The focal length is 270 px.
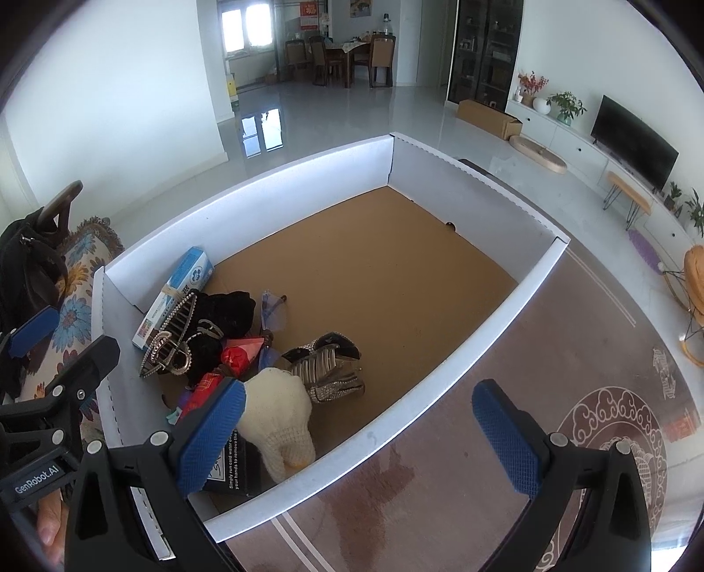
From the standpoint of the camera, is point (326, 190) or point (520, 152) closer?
point (326, 190)

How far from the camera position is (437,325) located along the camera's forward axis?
0.831ft

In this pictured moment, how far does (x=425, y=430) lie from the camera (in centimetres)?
21.8

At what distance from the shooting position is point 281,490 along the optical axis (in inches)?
4.45

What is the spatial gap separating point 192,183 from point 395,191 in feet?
5.008

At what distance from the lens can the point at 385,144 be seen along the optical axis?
1.073ft

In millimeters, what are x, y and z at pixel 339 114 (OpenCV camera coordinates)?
(-145, -1699, 2005)

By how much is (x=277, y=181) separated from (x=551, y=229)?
0.304 meters

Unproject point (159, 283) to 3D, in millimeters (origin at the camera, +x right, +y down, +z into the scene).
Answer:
(-213, -22, 236)

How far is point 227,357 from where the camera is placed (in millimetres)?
206

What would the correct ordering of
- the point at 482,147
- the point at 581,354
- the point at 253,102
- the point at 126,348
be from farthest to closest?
the point at 253,102 → the point at 482,147 → the point at 581,354 → the point at 126,348

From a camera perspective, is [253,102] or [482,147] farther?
[253,102]

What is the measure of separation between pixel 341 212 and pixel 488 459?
0.330 metres

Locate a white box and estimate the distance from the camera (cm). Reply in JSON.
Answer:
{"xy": [462, 326], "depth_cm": 25.4}

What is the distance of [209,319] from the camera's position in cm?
22.0

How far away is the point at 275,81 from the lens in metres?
2.981

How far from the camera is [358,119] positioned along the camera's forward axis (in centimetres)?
191.9

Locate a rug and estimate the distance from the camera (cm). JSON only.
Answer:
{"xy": [550, 374], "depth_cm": 24.1}

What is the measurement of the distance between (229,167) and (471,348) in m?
1.792
